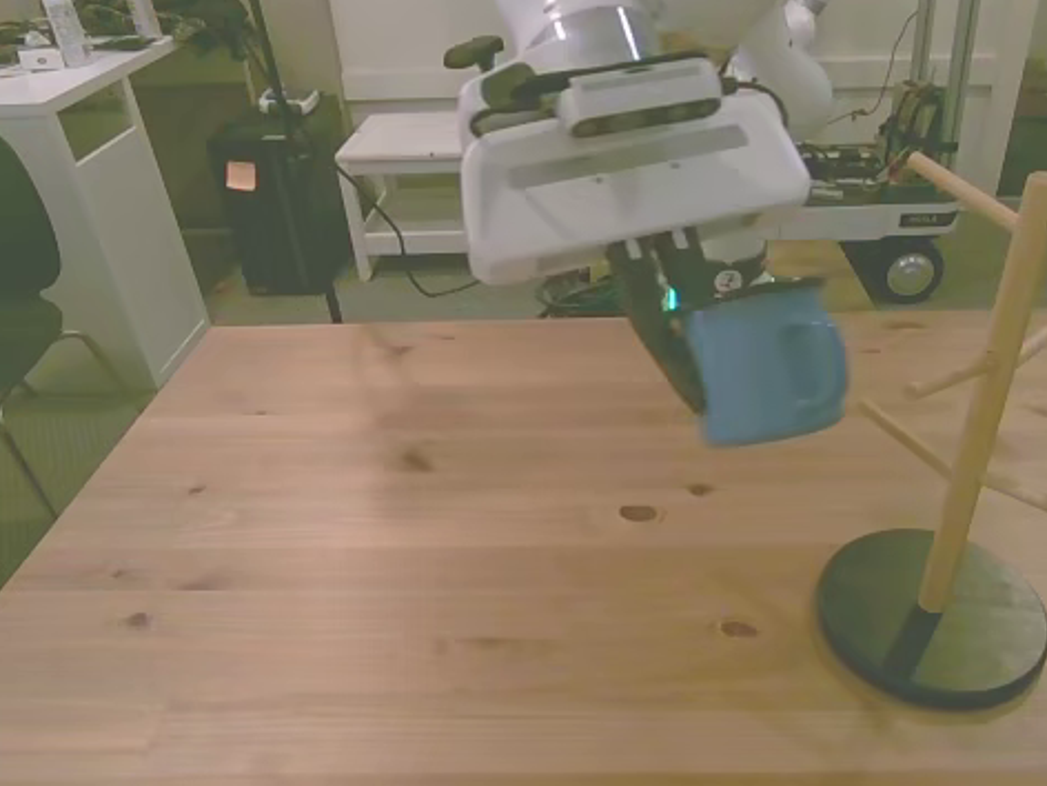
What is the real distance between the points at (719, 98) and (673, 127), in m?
0.034
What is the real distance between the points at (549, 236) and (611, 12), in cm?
13.4
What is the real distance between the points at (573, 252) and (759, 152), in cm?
12.2
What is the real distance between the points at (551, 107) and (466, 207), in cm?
7.7
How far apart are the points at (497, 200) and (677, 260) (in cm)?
10.4
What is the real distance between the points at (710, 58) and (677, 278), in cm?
18.4
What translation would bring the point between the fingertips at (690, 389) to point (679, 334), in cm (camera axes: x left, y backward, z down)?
0.6, 0.3, -3.0
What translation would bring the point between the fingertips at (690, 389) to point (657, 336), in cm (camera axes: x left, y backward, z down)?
1.9, 0.5, -2.9
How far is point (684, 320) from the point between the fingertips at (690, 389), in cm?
3.8
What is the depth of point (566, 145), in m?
0.492
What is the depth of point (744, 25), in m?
0.551
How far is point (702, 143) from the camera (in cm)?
50.5
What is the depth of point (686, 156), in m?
0.498
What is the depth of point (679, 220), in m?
0.494
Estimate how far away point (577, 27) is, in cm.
48.6
